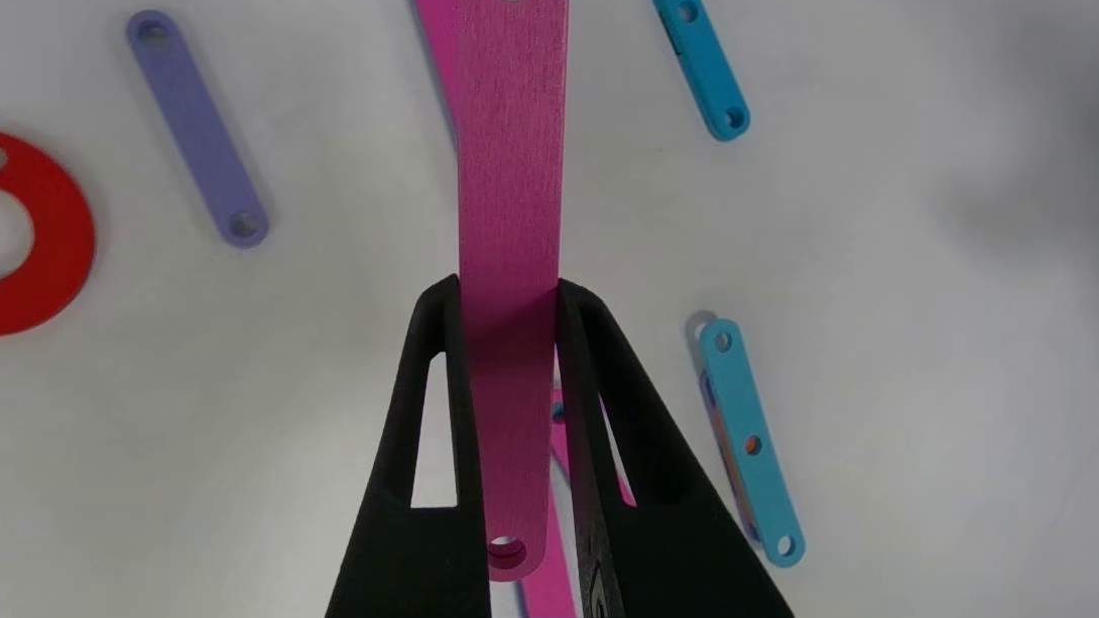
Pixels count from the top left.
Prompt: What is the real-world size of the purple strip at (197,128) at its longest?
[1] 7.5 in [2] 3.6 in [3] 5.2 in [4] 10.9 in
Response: [2] 3.6 in

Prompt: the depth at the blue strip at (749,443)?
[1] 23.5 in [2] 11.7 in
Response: [2] 11.7 in

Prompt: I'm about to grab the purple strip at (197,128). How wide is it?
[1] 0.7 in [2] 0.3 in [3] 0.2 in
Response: [1] 0.7 in

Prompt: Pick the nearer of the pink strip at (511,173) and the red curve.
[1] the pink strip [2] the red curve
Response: [1] the pink strip

